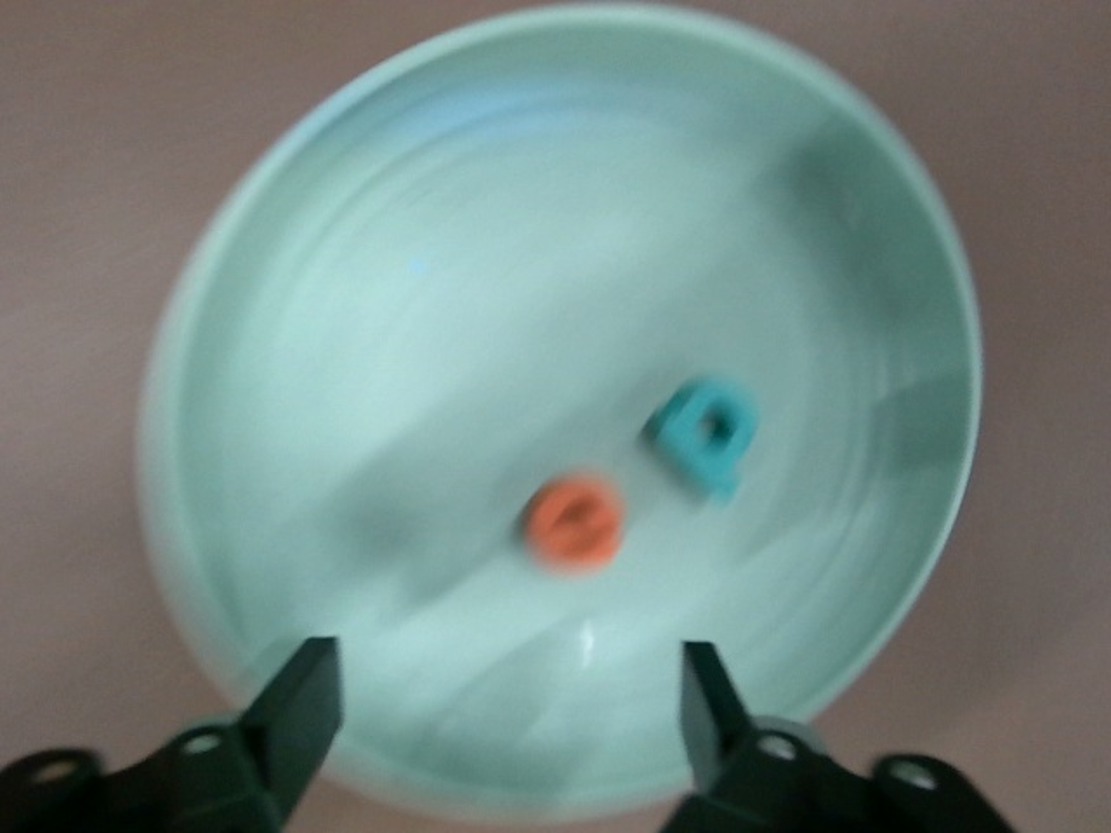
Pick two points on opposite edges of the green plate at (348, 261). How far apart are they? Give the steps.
Real size ≈ 21.9 cm
Edges: (182, 634), (935, 192)
Size in the image = √((935 − 182)² + (634 − 192)²) = 873 px
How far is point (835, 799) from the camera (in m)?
0.10
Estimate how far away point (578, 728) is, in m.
0.20
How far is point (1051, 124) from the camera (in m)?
0.18
